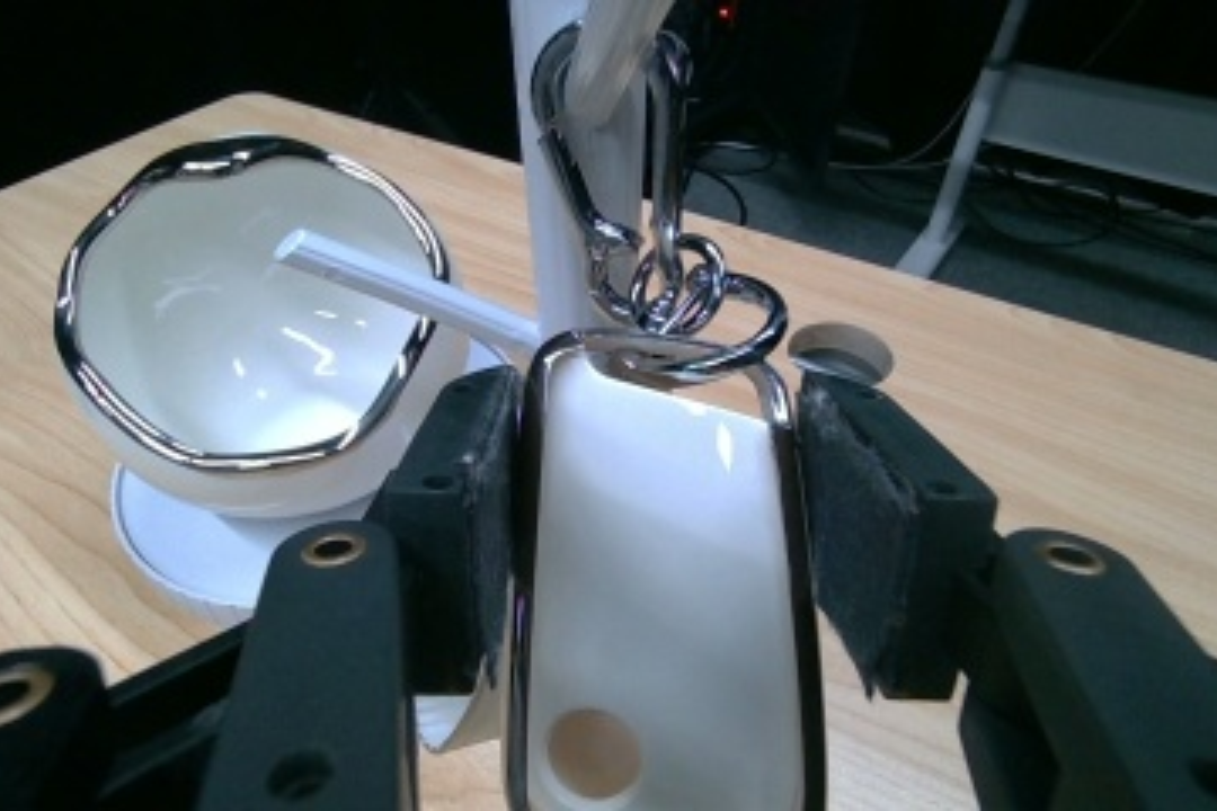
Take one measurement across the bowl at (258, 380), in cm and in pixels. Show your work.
Actual size ≈ 12.6 cm
Edge pixels: (147, 478), (365, 168)
Apparent size = √((365 - 147)² + (478 - 168)²) = 379 px
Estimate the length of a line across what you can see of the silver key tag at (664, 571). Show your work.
Actual size ≈ 3.2 cm
Edge pixels: (515, 571), (806, 571)
Apparent size = 806 - 515 = 291 px
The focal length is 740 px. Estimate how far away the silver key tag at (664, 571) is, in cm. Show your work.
Distance from the camera = focal length · actual size / apparent size = 740 · 3.2 / 291 = 8.1 cm
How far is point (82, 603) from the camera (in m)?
0.267
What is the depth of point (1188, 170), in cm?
126.8
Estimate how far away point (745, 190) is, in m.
1.783
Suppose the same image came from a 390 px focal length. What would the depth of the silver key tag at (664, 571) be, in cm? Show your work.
Distance from the camera = focal length · actual size / apparent size = 390 · 3.2 / 291 = 4.3 cm
